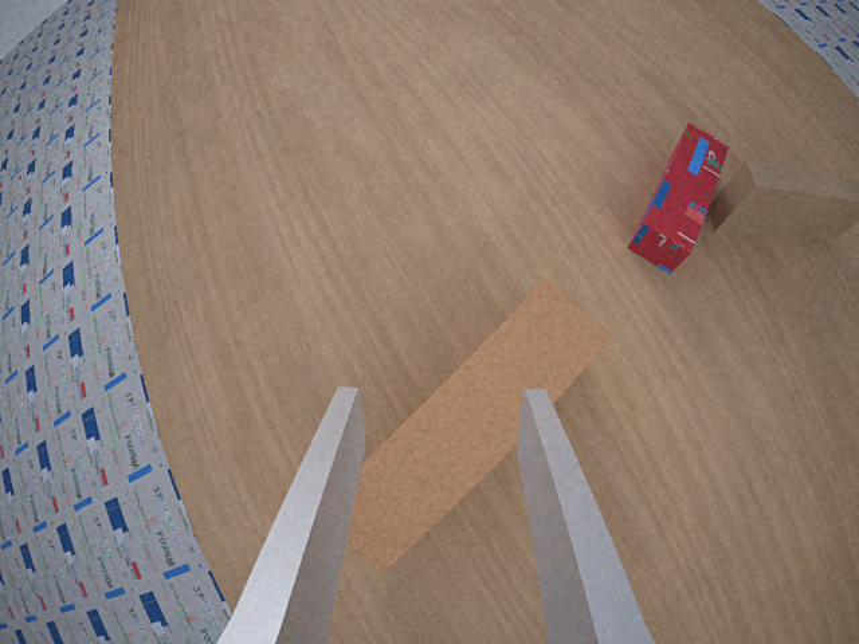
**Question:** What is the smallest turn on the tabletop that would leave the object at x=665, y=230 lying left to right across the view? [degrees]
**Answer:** About 56 deg

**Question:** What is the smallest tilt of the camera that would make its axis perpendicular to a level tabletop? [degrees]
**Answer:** About 18 deg

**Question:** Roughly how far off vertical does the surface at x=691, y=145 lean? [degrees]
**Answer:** About 90 deg

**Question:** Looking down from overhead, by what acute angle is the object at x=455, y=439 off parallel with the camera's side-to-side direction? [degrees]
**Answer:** About 45 deg

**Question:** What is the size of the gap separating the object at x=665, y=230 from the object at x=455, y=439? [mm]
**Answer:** About 99 millimetres

